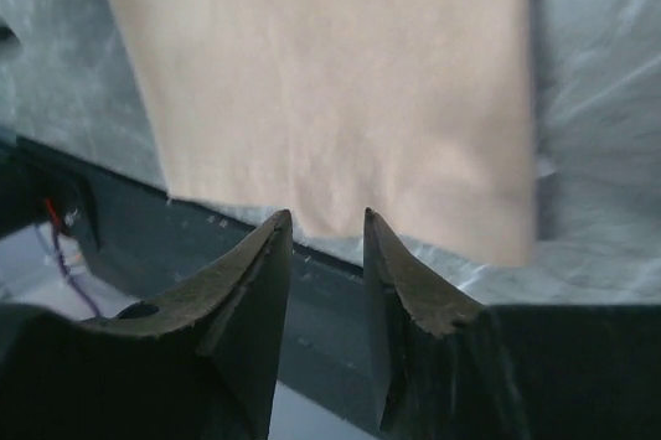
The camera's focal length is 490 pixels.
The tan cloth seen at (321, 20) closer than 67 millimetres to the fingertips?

no

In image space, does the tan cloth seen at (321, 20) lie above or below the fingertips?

above

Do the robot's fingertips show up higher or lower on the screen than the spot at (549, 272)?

higher

